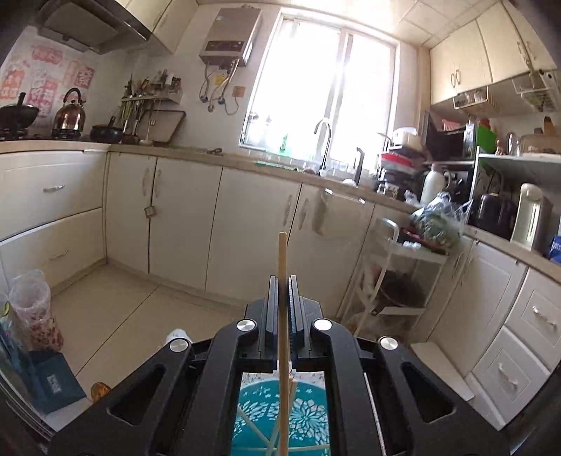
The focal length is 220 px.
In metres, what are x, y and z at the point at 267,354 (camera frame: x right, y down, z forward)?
(-0.004, 0.042, 0.063)

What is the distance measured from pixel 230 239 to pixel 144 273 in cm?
62.3

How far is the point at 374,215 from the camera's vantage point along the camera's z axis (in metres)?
0.990

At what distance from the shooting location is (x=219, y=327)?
978mm

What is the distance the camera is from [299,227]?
1.015 meters

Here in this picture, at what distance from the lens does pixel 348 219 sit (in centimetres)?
87.0

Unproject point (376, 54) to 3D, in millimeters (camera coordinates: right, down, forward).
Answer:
(859, -1537, 1296)

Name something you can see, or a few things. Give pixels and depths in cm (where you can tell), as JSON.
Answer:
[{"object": "kitchen cabinets", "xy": [182, 218], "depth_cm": 101.5}, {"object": "single wooden chopstick", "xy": [282, 267]}, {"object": "teal perforated basket", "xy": [309, 414]}]

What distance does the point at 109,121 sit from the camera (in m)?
1.170

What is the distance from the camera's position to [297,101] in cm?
142.3

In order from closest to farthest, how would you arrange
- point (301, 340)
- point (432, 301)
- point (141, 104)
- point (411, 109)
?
1. point (301, 340)
2. point (432, 301)
3. point (141, 104)
4. point (411, 109)

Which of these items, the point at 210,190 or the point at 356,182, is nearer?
the point at 210,190

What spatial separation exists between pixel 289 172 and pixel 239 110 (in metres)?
0.813

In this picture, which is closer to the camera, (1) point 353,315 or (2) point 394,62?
(1) point 353,315

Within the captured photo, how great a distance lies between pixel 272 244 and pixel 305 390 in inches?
34.47

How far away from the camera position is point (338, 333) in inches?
2.63

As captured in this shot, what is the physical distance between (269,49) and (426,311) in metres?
2.091

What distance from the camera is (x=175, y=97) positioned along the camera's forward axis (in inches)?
50.55
